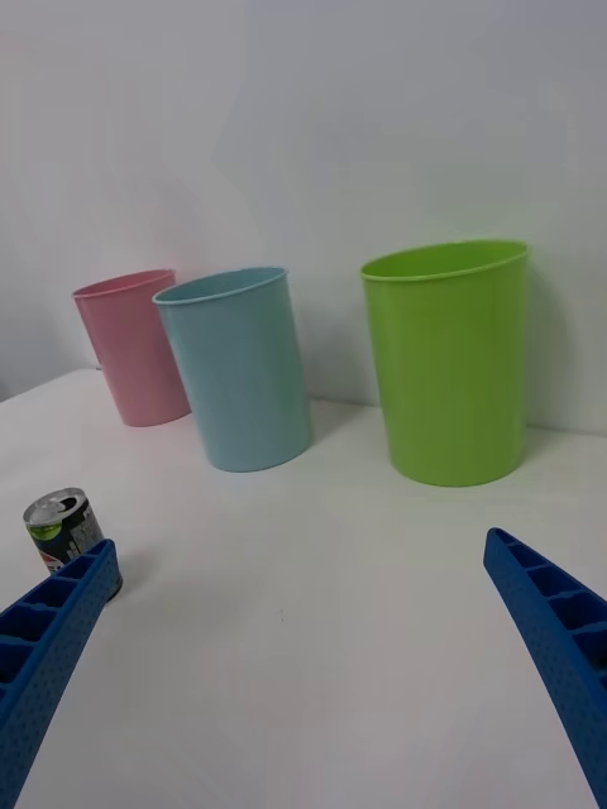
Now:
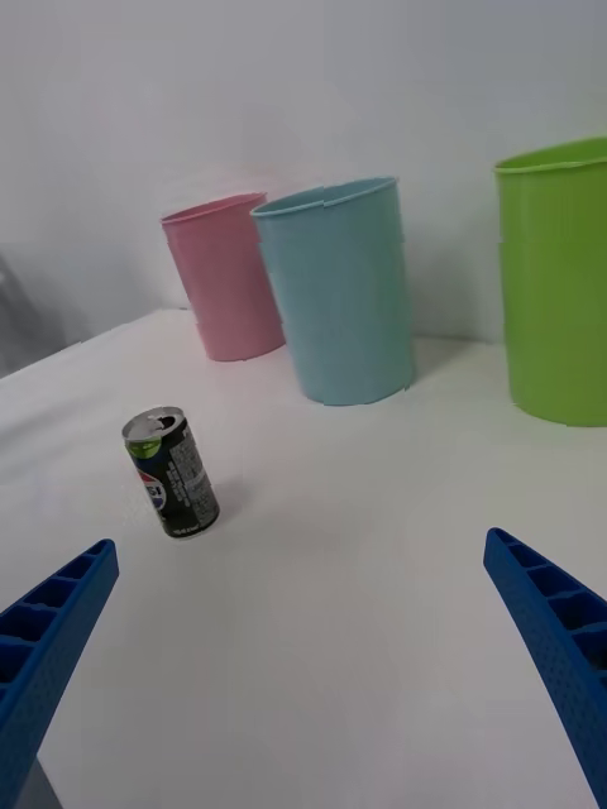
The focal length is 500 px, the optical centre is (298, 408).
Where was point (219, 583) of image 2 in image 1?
[118, 656]
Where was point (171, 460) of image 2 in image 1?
[72, 540]
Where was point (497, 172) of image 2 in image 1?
[363, 277]
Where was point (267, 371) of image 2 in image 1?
[177, 436]
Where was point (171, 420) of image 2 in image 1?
[73, 501]
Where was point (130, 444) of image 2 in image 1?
[32, 527]
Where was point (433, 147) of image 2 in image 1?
[320, 239]
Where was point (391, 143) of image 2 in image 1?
[285, 233]
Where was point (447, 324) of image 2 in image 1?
[342, 390]
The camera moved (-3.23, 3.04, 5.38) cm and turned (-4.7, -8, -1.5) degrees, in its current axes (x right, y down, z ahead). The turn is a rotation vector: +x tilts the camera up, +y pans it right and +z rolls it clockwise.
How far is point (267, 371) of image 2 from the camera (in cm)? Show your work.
Same point in image 1: (177, 436)
Lens distortion: small
With the camera's turn undone = (177, 436) rotated by (4.7, 8, 1.5) degrees = (249, 393)
Disparity in y = 393 - 371 = 22 px
Pixels from centre = 393 - 408 = -15 px
Depth = (focal length * move down - pixels from centre * move ahead) / disparity = (500 * 3.04 - (-15) * 5.38) / 22 = (1520 - (-80.7)) / 22 = 1600.7 / 22 = 72.8 cm
